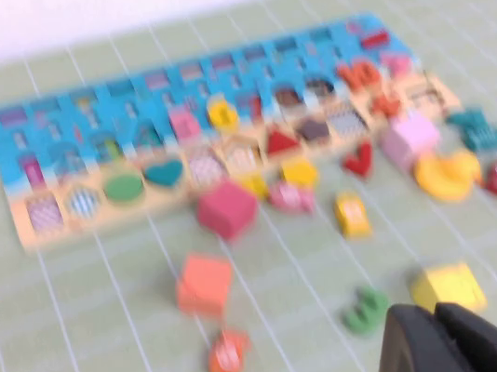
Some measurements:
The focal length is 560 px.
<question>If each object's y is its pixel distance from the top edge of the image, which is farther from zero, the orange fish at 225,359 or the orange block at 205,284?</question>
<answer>the orange fish</answer>
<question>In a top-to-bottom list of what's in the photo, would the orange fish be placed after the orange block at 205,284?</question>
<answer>yes</answer>
